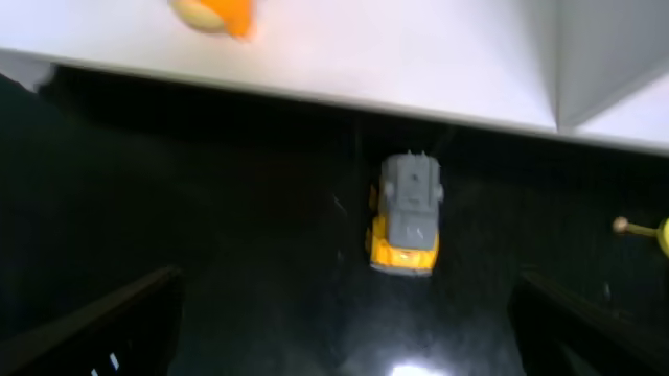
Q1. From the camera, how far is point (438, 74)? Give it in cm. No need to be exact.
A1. Looks like 28 centimeters.

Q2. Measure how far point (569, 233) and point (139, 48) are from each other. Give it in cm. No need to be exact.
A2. My estimate is 43 centimeters.

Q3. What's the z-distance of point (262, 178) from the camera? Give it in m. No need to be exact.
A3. It's roughly 0.35 meters from the lens.

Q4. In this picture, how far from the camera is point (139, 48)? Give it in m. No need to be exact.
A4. I'd say 0.29 meters.

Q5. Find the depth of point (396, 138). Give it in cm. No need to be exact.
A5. About 36 centimeters.

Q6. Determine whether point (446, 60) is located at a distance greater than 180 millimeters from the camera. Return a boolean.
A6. true

